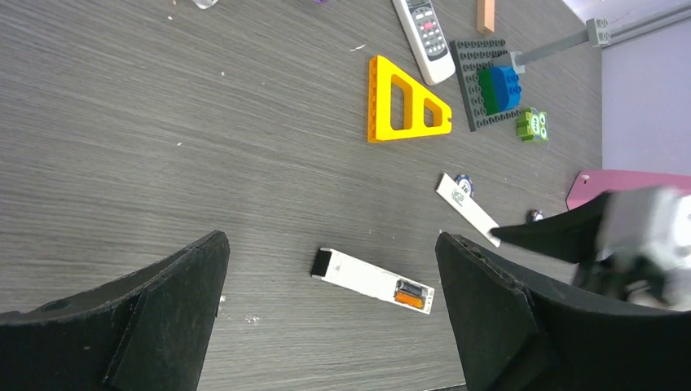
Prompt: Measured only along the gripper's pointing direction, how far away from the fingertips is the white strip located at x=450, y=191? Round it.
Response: 22 cm.

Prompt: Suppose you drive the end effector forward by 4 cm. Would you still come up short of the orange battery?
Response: Yep.

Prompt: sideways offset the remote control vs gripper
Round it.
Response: 10 cm to the right.

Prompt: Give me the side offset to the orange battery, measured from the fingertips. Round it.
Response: 6 cm to the right.

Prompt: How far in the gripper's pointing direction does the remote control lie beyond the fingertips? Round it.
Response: 34 cm.

